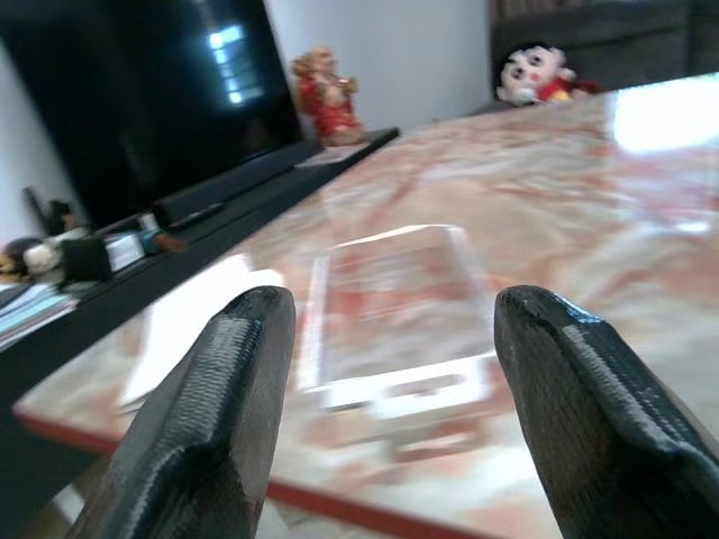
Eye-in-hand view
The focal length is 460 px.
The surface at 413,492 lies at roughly 168 mm from the camera.
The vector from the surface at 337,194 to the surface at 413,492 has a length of 474 mm.
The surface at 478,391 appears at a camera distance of 199 mm.
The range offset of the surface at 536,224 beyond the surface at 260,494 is 288 mm.
